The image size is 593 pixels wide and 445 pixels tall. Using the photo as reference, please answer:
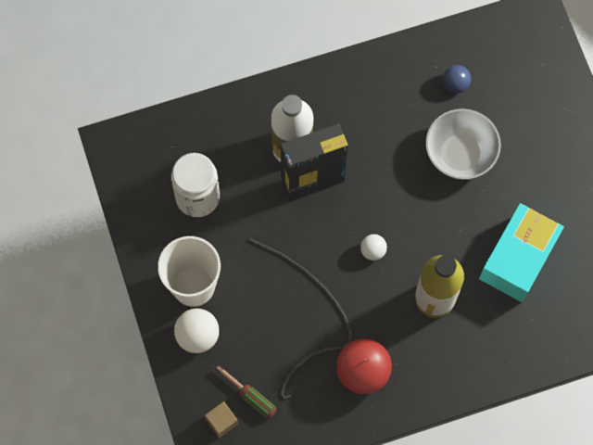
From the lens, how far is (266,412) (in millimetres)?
2357

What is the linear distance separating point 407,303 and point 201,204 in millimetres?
350

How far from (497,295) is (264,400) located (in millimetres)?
395

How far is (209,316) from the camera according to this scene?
2.368 meters

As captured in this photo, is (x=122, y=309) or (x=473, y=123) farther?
(x=122, y=309)

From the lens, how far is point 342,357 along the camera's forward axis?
2.343 meters

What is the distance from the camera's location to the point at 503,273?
238.1 cm

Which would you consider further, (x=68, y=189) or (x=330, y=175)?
(x=68, y=189)

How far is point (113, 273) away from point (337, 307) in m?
0.817

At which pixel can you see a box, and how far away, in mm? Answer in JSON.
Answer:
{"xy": [521, 252], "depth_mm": 2391}

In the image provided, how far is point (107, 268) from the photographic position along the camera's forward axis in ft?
10.251

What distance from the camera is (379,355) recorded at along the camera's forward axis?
233.4 cm

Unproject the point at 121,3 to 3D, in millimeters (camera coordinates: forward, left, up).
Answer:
(3299, 364, 457)

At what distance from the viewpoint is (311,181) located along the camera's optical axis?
242.5 cm

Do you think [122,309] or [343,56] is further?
[122,309]

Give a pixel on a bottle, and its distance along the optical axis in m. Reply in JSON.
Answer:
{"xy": [438, 286], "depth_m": 2.289}

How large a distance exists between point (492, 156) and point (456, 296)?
0.859 feet

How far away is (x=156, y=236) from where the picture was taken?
2461 millimetres

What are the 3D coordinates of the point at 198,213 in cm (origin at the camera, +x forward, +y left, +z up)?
(244.9, 15.1, 1.4)
